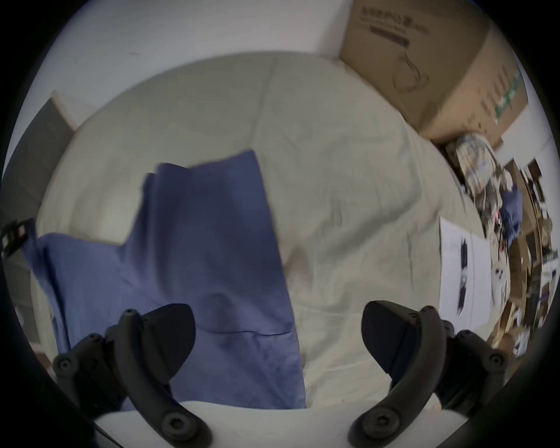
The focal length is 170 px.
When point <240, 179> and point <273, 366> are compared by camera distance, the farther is point <240, 179>.
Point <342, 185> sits 0.226 m from the camera.
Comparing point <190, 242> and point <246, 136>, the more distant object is point <246, 136>.
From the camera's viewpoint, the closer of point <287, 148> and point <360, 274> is point <360, 274>.
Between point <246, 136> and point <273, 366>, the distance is 0.341 m.
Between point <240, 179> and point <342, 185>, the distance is 0.147 m.
